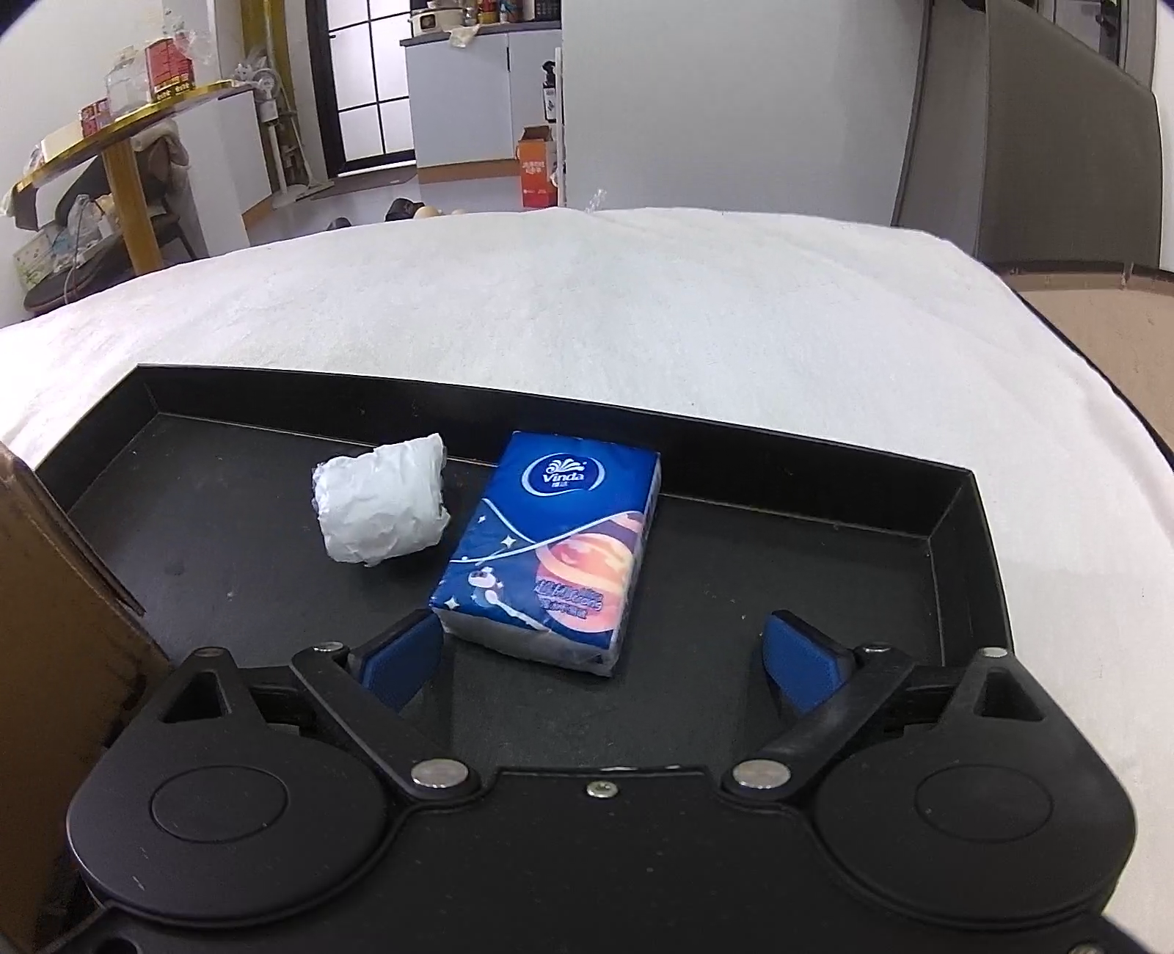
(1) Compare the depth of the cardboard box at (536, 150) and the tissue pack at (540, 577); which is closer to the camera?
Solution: The tissue pack
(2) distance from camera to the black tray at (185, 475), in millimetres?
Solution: 208mm
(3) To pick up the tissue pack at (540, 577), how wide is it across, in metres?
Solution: 0.051m
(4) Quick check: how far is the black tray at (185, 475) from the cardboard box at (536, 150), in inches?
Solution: 73.4in
